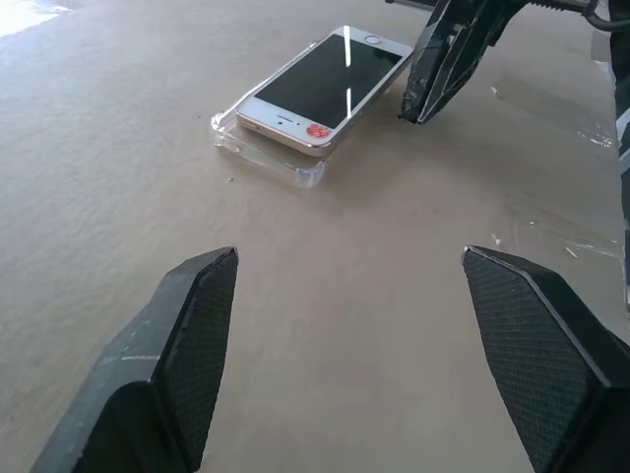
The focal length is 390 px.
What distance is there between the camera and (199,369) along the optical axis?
0.238ft

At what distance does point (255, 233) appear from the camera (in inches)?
6.41

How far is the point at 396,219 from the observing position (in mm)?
184

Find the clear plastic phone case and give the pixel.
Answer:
[257, 148]

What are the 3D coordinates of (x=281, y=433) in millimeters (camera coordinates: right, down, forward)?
(-10, 60, 118)

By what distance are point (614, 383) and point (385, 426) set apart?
8.3cm

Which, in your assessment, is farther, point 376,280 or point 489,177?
point 489,177

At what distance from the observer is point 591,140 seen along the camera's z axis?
0.264 meters

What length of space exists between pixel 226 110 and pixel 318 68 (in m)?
0.060

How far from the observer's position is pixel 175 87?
0.211 metres

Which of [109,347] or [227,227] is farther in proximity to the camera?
[227,227]

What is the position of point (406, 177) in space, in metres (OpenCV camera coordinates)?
(0.048, -0.031, 0.203)

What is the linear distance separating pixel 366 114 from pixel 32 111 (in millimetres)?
172

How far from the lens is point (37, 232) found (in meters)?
0.142

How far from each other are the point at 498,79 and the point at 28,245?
0.315 meters

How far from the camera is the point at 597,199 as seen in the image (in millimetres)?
222

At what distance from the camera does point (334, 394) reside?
12.8 centimetres

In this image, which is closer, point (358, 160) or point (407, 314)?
point (407, 314)
